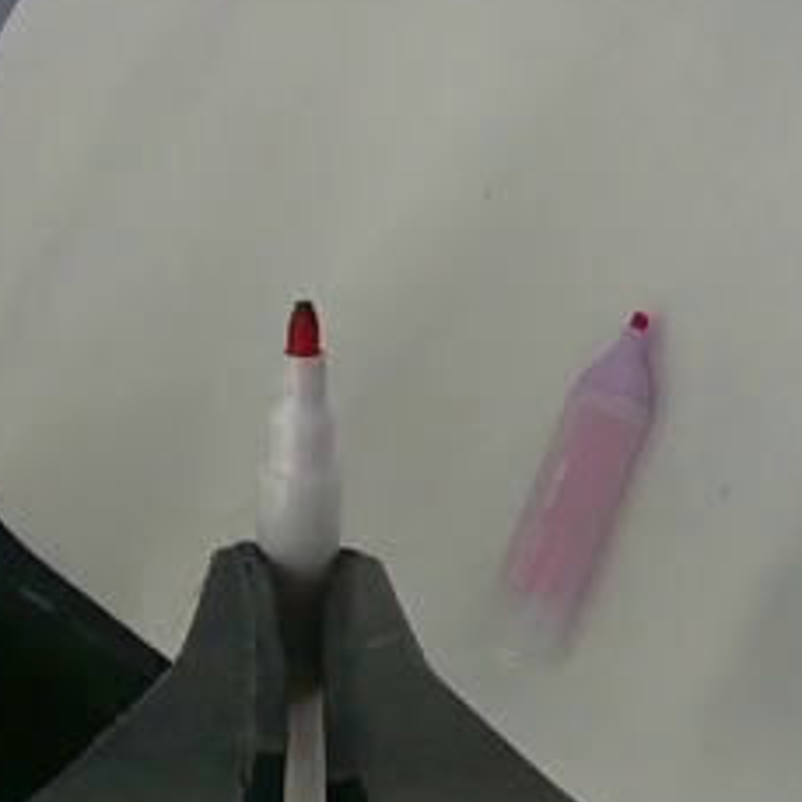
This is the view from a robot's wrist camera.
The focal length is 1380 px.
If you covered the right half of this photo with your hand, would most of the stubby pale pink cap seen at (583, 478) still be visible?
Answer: No
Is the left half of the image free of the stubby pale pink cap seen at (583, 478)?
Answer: Yes
